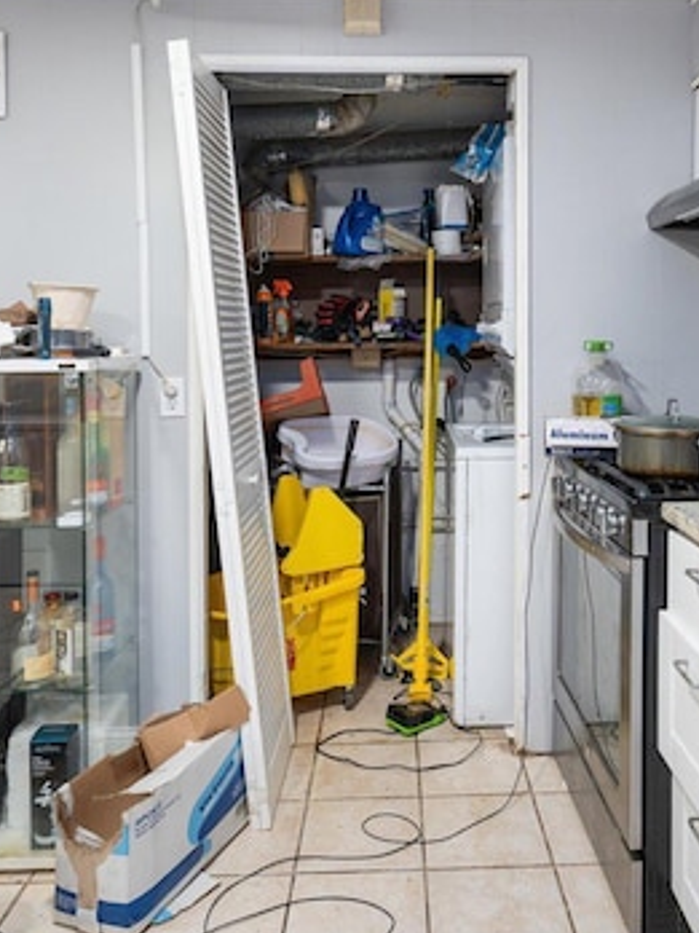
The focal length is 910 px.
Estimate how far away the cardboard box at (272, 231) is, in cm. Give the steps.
Opposite edges: (243, 231), (310, 231)
Real size ≈ 28.1 cm
Apparent size = 310 - 243 = 67 px
Distance = focal length * real size / apparent size = 910 * 28.1 / 67 = 381.7 cm
